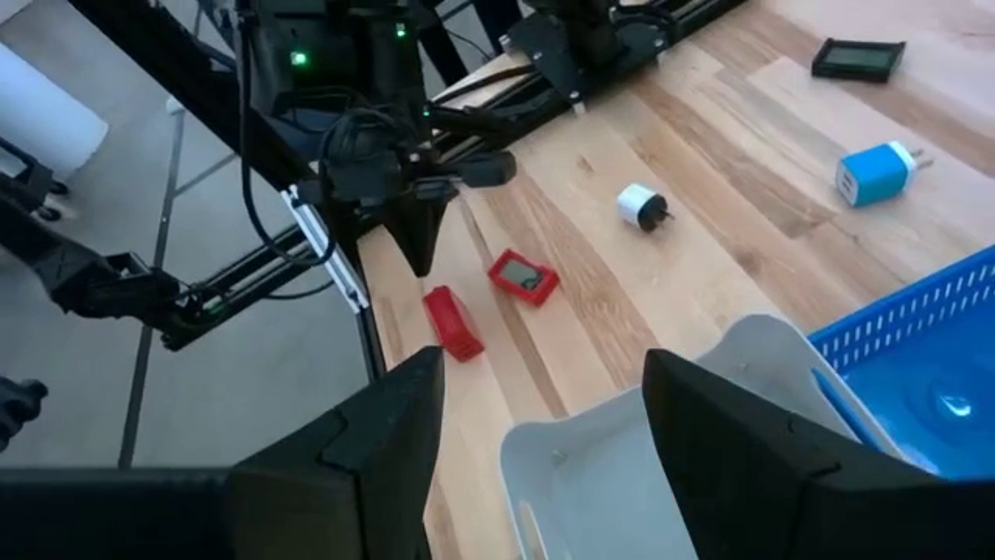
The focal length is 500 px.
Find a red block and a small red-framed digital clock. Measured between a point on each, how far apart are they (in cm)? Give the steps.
Red block: at (451, 319), depth ≈ 45.5 cm
Small red-framed digital clock: at (530, 280), depth ≈ 46.8 cm
Offset in the image plane ≈ 8.0 cm
Depth offset = 46.8 − 45.5 = 1.3 cm
Straight-line distance = √(offset in the image plane² + depth offset²) = √(8.0² + 1.3²) = 8.1 cm
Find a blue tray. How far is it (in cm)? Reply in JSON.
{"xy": [910, 349], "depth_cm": 32.6}
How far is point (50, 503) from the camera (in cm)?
3.5
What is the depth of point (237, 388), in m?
1.986
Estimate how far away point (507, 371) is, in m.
0.441
